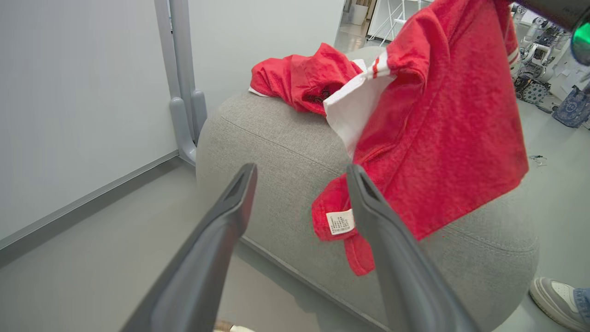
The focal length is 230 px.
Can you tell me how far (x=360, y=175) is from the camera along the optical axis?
97 mm

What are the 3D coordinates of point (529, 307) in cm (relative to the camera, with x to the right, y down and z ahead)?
(60.2, 38.0, 53.1)

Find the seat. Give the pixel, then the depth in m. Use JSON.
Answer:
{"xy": [277, 147], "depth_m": 0.335}

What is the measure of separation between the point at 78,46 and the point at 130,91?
0.410ft

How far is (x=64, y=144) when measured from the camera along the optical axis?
0.421 metres

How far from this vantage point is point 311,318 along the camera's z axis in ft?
1.474

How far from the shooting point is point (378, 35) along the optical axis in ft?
11.164

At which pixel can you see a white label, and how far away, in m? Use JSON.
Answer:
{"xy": [340, 222], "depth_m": 0.257}

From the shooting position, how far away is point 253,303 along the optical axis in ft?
1.485

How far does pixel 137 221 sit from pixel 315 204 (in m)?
0.504

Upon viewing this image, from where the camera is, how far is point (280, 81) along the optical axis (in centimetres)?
38.9

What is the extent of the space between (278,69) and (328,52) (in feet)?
0.335

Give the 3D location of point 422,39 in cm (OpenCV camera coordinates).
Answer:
(9.9, -9.4, 17.2)

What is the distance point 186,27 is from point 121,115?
260 mm

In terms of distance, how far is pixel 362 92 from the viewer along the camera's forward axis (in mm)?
198

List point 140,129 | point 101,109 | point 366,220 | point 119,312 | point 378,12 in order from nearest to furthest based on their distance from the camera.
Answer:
1. point 366,220
2. point 119,312
3. point 101,109
4. point 140,129
5. point 378,12

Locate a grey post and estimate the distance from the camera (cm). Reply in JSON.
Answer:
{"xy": [182, 92], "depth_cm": 61.1}

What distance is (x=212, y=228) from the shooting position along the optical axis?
0.068 meters

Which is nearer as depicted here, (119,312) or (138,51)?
(119,312)

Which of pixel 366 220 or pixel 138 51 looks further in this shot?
pixel 138 51
